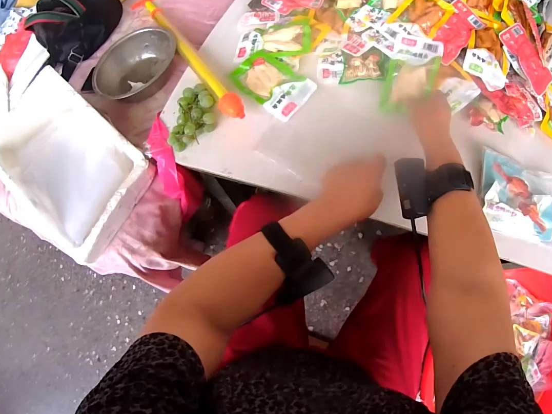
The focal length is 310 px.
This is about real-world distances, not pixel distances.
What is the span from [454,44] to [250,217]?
0.458 meters

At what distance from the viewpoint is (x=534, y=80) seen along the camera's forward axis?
1.295ft

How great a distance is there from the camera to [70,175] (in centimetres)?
45.8

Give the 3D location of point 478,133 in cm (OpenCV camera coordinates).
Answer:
(33.7, -13.2, 44.1)

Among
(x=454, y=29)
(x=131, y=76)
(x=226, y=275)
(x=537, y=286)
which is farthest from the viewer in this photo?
(x=537, y=286)

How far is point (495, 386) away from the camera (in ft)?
0.532

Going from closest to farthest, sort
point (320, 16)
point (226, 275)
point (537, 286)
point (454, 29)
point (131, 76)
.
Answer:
1. point (226, 275)
2. point (454, 29)
3. point (320, 16)
4. point (131, 76)
5. point (537, 286)

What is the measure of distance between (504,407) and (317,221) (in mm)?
270

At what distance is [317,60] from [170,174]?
30.9cm

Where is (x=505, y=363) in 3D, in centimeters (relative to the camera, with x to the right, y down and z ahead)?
(18.0, 12.5, 17.7)

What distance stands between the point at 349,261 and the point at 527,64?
688mm

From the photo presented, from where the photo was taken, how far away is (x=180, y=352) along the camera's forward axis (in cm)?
22.9

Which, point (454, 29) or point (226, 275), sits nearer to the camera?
point (226, 275)

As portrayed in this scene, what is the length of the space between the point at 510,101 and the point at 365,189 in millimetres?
338

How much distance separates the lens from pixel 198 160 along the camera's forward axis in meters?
0.471

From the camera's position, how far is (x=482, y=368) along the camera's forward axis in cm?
18.3

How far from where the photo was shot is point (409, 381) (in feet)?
1.232

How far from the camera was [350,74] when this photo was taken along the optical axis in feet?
1.580

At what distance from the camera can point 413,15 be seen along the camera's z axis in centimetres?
43.2

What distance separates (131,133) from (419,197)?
1.727 ft

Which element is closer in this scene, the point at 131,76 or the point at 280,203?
the point at 280,203

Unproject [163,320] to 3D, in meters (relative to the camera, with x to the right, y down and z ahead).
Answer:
(-0.109, 0.104, 0.269)
